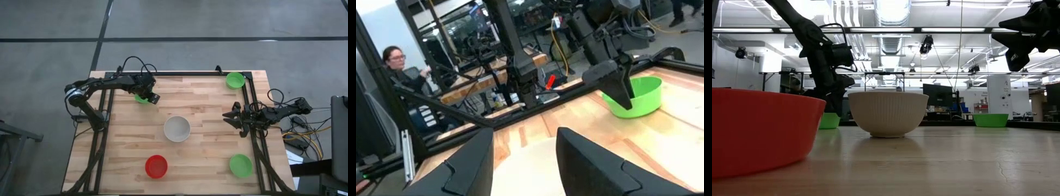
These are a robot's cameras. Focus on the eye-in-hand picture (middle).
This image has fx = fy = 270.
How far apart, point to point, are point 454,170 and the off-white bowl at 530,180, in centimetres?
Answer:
about 36 centimetres
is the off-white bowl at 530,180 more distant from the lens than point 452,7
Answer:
no
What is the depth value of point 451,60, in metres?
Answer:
about 2.99 metres
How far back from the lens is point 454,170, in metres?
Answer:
about 0.07 metres
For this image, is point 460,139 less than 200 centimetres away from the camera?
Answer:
yes
